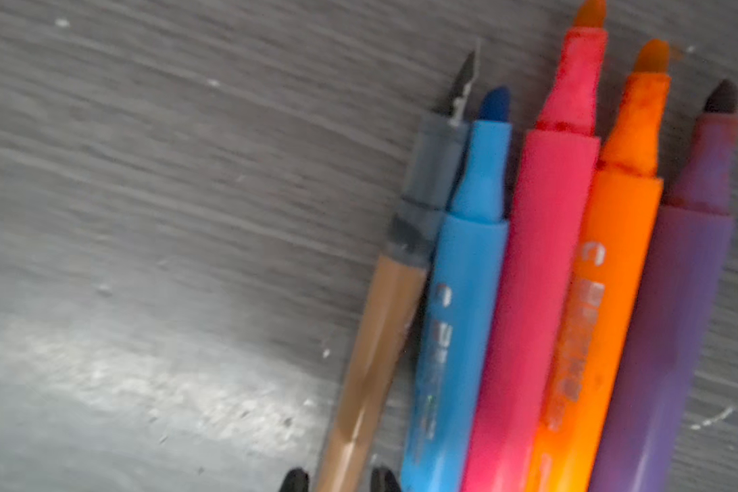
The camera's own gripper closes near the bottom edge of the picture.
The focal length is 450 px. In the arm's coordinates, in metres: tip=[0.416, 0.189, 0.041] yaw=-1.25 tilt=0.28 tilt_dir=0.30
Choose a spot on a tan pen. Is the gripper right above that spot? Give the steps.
Tan pen: pixel (375, 342)
Spot straight below the gripper: (352, 440)
Error right in the image ≈ 0.005 m
Error up in the image ≈ 0.025 m
Image right, in the arm's axes = (cos(yaw), sin(yaw)) = (cos(-1.25), sin(-1.25)) = (0.315, -0.949)
Image up, in the arm's axes = (-sin(yaw), cos(yaw)) = (0.949, 0.315)
Move = error right * image right + error up * image up = 0.005 * (0.315, -0.949) + 0.025 * (0.949, 0.315) = (0.025, 0.003) m
Goal = tip + move = (0.416, 0.189) + (0.025, 0.003) = (0.441, 0.192) m
Length of the move = sqrt(0.025^2 + 0.003^2) = 0.025 m
Lined up (within 0.02 m)? 0.025 >= 0.02, so no
